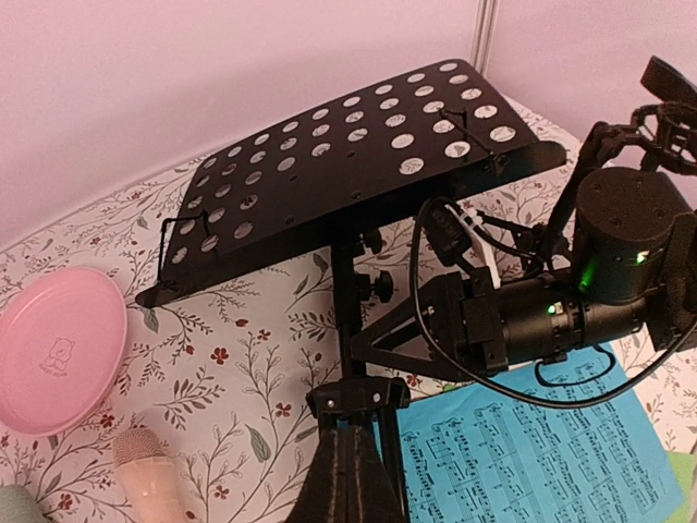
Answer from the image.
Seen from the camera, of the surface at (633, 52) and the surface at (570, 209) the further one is the surface at (633, 52).
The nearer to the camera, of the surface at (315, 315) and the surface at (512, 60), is the surface at (315, 315).
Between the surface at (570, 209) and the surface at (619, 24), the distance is 50.7 cm.
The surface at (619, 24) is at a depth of 45.2 cm.
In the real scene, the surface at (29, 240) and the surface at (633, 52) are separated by 104.2 cm, point to point.
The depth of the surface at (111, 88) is 40.3 cm.
